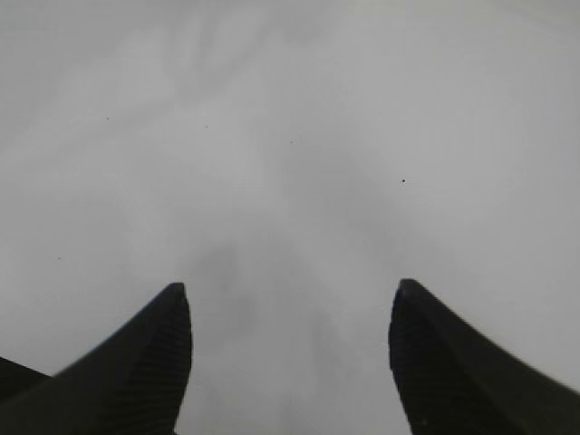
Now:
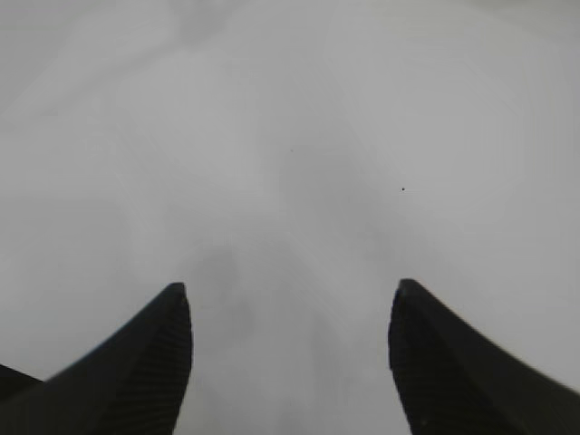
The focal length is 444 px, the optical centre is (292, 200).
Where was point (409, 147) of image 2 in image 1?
[408, 141]
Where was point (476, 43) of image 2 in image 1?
[475, 37]
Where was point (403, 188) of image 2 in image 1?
[403, 180]
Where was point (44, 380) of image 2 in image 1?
[46, 376]
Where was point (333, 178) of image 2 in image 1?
[331, 173]
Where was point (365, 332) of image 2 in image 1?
[365, 327]
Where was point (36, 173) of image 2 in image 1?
[35, 170]
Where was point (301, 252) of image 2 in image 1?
[300, 248]
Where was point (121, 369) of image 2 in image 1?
on the gripper
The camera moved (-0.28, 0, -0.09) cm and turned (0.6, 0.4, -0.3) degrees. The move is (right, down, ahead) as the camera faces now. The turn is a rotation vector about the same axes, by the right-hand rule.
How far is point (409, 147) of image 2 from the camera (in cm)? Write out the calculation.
Match in image 1: (408, 141)
Lens distortion: small
Without the rotation = (408, 141) rotated by (-0.6, -0.4, 0.3) degrees = (405, 146)
Shift in x = 405 - 409 = -4 px, too small to triangulate
Depth: about 26.8 cm
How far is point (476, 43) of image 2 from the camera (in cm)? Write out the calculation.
Match in image 1: (475, 37)
Lens distortion: small
Without the rotation = (475, 37) rotated by (-0.6, -0.4, 0.3) degrees = (472, 44)
Shift in x = 472 - 476 = -4 px, too small to triangulate
Depth: about 26.5 cm
